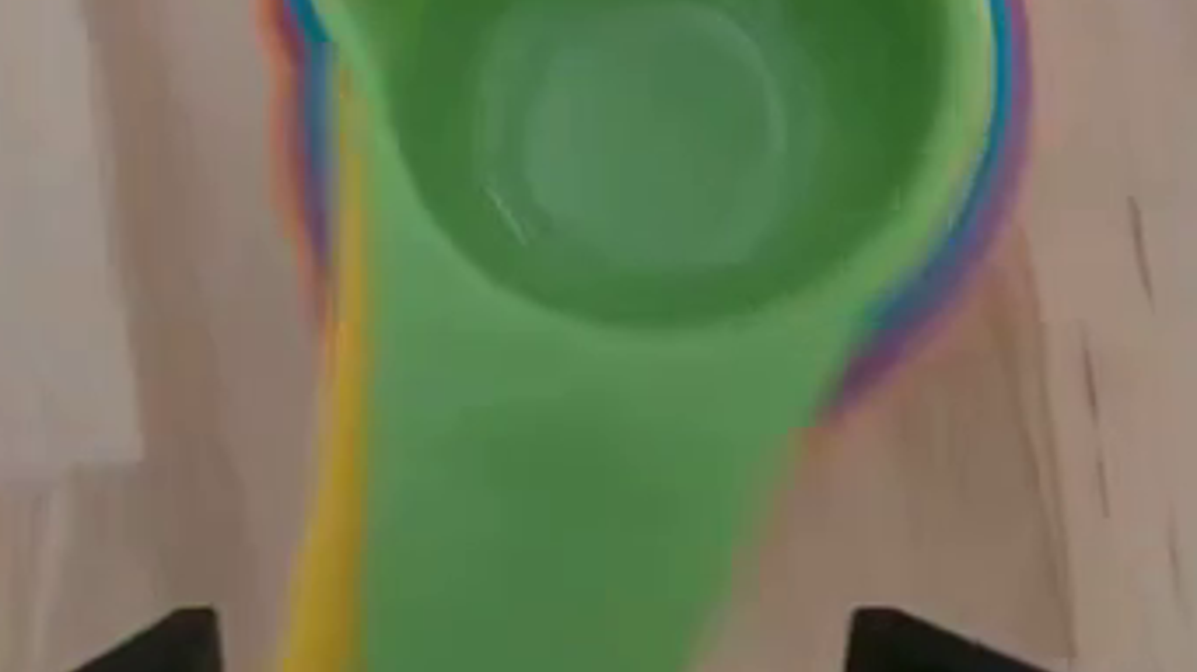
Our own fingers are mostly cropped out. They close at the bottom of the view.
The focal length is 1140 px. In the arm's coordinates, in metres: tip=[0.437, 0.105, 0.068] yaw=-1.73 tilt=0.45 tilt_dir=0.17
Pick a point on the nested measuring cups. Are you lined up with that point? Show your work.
Nested measuring cups: at (645, 274)
Where the gripper would land: (553, 644)
Gap right in the image ≈ 0.010 m
Gap up in the image ≈ 0.040 m
Image right, in the arm's axes = (cos(yaw), sin(yaw)) = (cos(-1.73), sin(-1.73)) = (-0.159, -0.987)
Image up, in the arm's axes = (-sin(yaw), cos(yaw)) = (0.987, -0.159)
Move = gap right × image right + gap up × image up = 0.010 × (-0.159, -0.987) + 0.040 × (0.987, -0.159) = (0.038, -0.016) m
New position = tip + move = (0.437, 0.105) + (0.038, -0.016) = (0.475, 0.089) m
Length of the move = √(0.038² + (-0.016)²) = 0.041 m
Lined up (within 0.02 m)? 0.041 ≥ 0.02, so no
